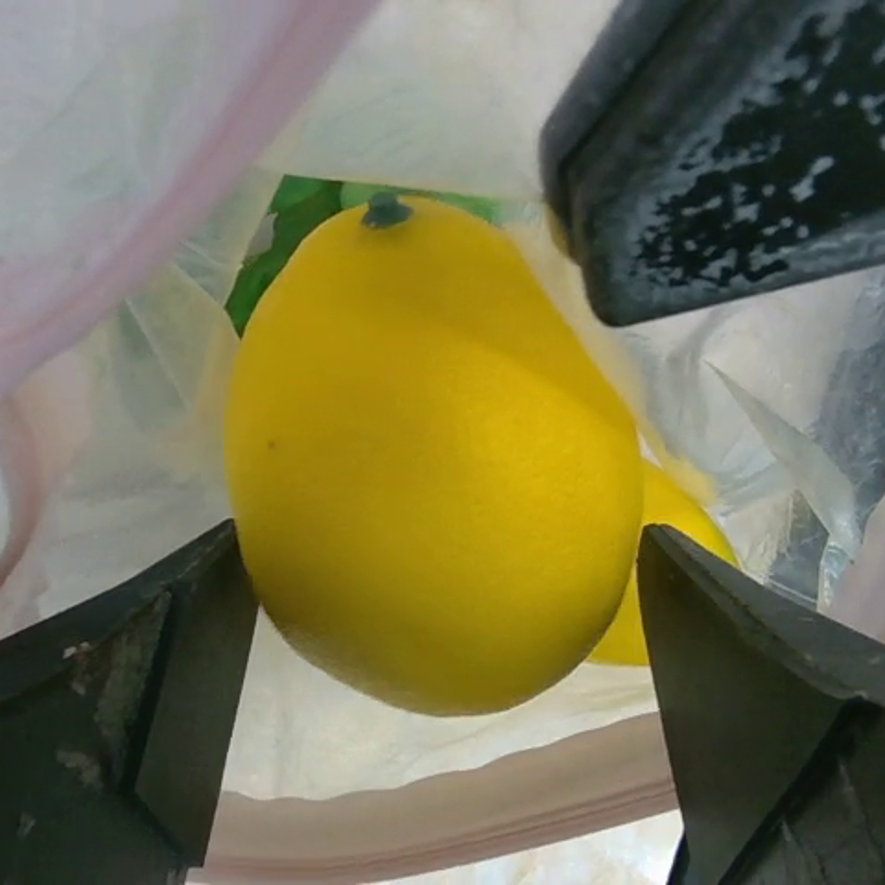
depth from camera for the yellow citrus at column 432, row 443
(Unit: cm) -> 10.5 cm.
